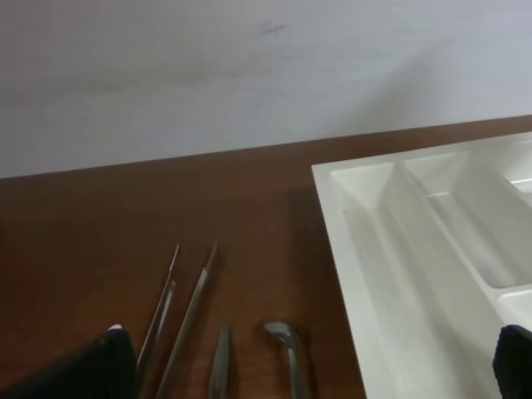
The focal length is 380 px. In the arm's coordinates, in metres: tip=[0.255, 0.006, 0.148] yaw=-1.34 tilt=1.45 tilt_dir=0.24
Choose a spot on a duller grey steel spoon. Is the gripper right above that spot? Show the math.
Duller grey steel spoon: at (281, 330)
Where the gripper would land: below the image
Offset right in the image ≈ -0.044 m
Offset up in the image ≈ 0.140 m
Image right, in the arm's axes = (cos(yaw), sin(yaw)) = (cos(-1.34), sin(-1.34)) = (0.229, -0.973)
Image up, in the arm's axes = (-sin(yaw), cos(yaw)) = (0.973, 0.229)
Move = offset right × image right + offset up × image up = -0.044 × (0.229, -0.973) + 0.140 × (0.973, 0.229) = (0.126, 0.075) m
Goal = tip + move = (0.255, 0.006) + (0.126, 0.075) = (0.381, 0.081) m
Distance to move = √(0.126² + 0.075²) = 0.147 m
Lined up (within 0.02 m)? 0.147 ≥ 0.02, so no
